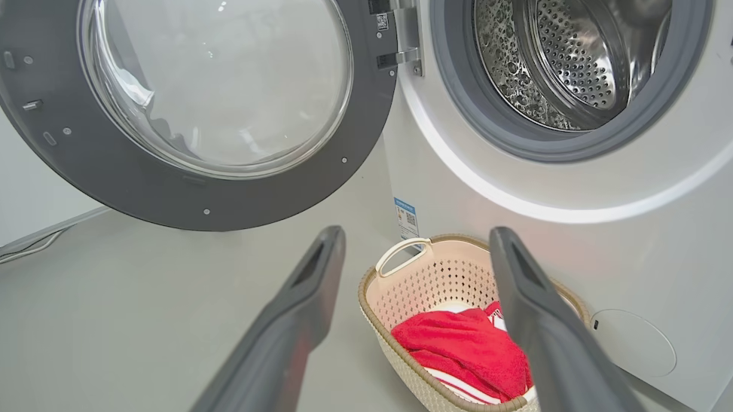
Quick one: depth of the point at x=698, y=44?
The distance from the camera to the point at x=698, y=44 is 29.5 cm.
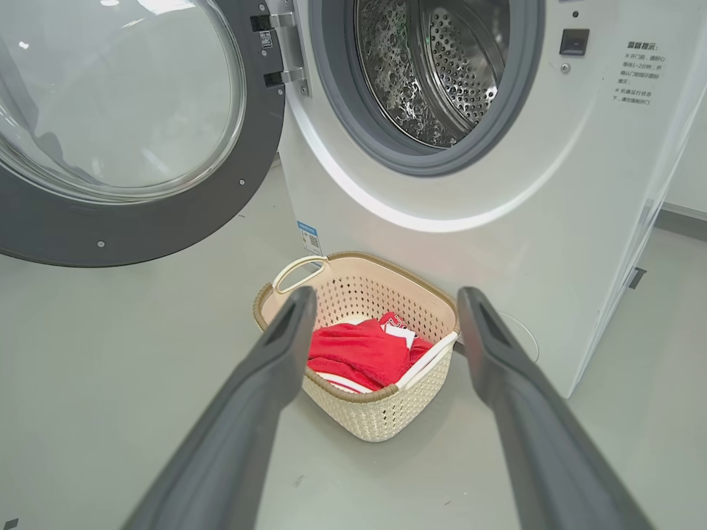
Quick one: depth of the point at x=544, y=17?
The distance from the camera to the point at x=544, y=17 is 33.5 cm.
